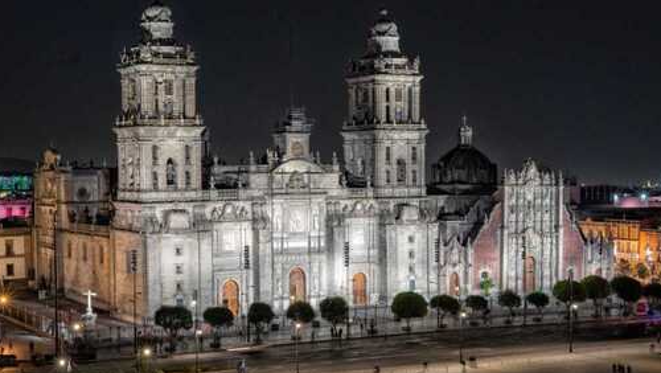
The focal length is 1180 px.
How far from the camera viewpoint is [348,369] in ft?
262

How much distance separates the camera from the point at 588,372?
8015 cm

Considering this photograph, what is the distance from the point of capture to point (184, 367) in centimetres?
7900

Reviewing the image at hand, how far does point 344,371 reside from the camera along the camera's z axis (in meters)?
79.3

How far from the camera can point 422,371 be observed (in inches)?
3126

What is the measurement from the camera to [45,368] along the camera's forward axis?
78.7m

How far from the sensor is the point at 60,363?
7285 centimetres
